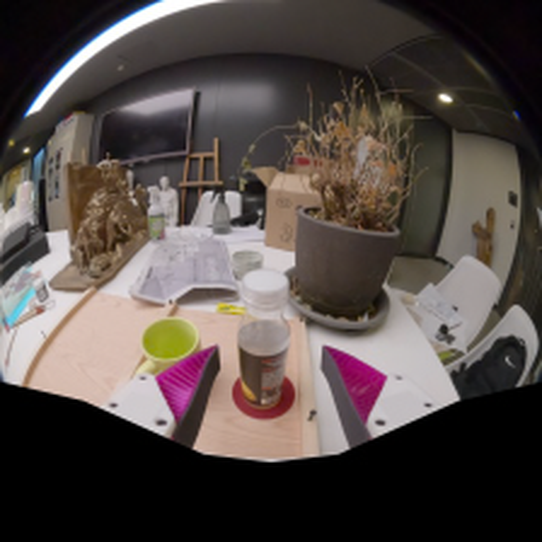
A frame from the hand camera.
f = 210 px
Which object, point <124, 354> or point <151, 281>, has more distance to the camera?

point <151, 281>

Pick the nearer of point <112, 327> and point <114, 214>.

point <112, 327>

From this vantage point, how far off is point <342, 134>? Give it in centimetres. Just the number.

42.3

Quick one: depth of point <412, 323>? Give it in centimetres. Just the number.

42.5

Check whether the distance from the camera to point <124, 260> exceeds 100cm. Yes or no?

No.

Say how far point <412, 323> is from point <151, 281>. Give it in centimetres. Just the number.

66.8

